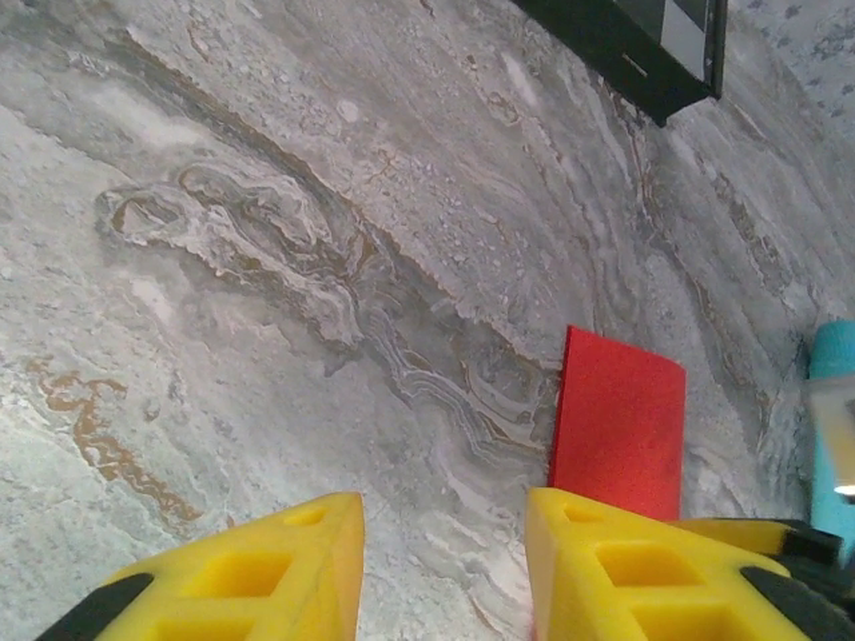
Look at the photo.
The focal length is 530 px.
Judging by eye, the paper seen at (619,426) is 295 mm from the camera.
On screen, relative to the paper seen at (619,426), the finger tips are lower.
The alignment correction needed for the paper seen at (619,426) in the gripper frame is 101 mm to the right and 109 mm down.
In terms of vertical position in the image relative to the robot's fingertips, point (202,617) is further down.
